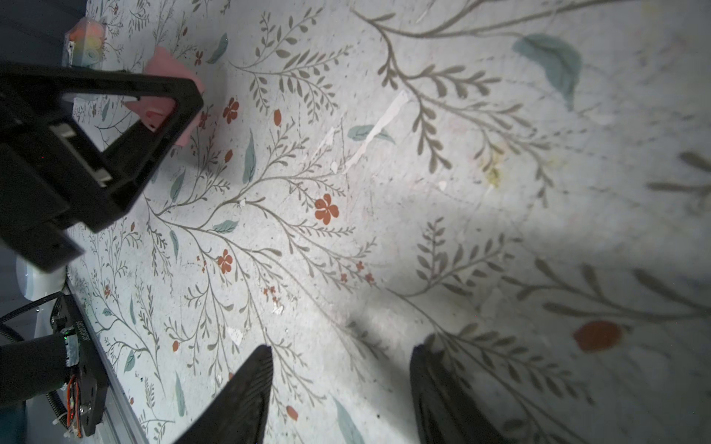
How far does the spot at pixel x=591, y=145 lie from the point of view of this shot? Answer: 72 millimeters
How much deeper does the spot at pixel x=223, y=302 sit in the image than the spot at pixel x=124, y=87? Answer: 46 millimeters
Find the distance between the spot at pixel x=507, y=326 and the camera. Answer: 81 millimeters
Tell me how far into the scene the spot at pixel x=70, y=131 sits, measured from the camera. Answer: 104 millimeters
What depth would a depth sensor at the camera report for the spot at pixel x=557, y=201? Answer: 76 millimeters
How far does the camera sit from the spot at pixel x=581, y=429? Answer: 71 millimeters
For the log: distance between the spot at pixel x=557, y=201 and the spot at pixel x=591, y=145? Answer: 17 millimeters
